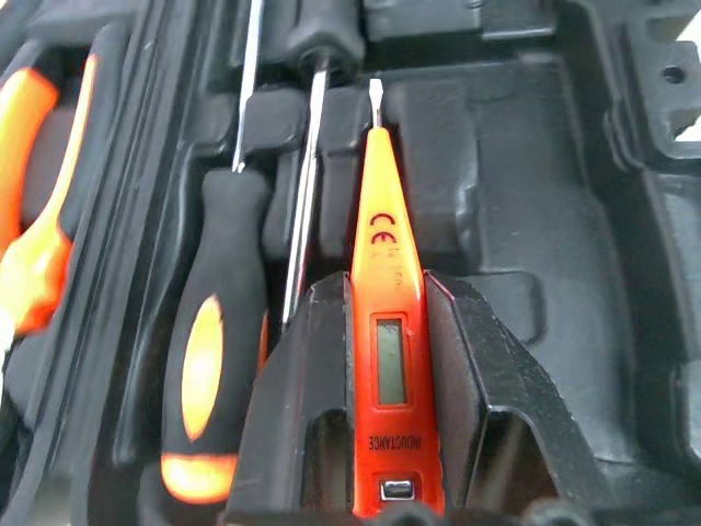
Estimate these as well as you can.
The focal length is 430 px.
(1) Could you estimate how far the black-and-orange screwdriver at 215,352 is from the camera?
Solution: 98 mm
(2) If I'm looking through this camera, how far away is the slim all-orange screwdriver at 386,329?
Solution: 86 mm
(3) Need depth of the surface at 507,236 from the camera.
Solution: 114 mm
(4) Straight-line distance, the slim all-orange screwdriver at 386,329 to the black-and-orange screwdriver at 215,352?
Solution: 40 mm
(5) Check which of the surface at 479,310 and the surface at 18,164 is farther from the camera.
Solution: the surface at 18,164
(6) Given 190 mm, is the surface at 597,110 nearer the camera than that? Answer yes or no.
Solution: yes
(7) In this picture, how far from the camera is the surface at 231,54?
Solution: 141 mm
